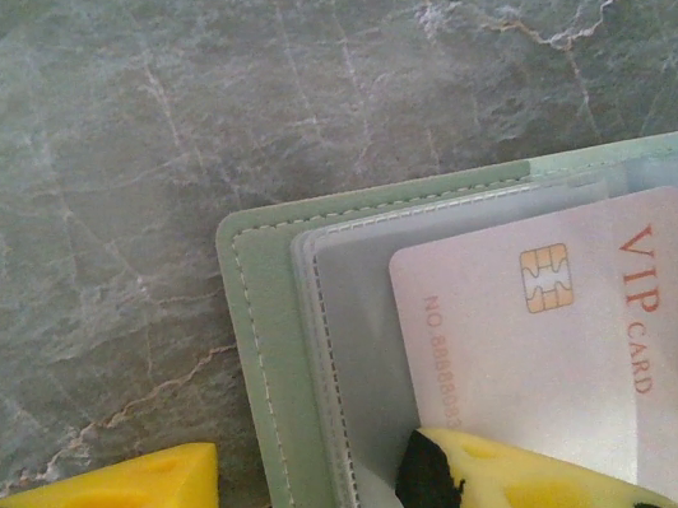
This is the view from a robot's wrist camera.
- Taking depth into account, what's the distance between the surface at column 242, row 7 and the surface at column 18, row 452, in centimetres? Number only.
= 8.9
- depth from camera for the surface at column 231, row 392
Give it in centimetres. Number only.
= 9.2
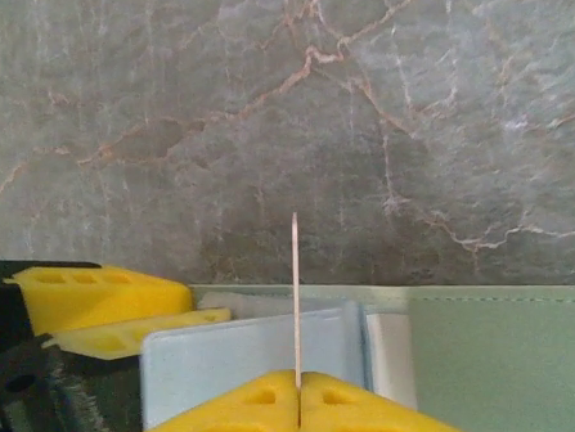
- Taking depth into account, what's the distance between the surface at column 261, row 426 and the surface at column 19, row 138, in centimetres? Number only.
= 28.4
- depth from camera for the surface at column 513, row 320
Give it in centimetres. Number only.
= 12.6
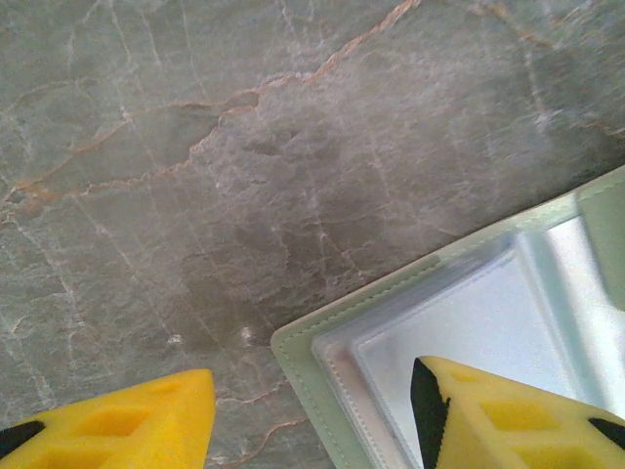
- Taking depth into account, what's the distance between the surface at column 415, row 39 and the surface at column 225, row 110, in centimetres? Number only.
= 5.7
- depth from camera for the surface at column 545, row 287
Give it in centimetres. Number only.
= 12.2
